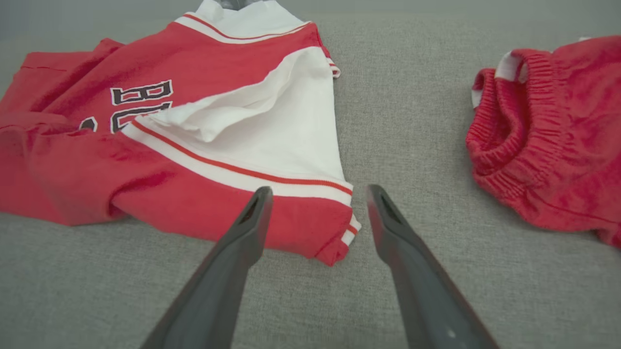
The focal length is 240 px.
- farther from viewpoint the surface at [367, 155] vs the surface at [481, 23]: The surface at [481, 23]
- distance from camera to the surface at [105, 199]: 15.0 cm
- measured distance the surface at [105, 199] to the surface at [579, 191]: 28.3 cm
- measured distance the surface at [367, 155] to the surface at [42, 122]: 26.0 cm
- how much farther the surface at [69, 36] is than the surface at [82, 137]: 17.8 cm
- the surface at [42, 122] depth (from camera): 18.2 cm
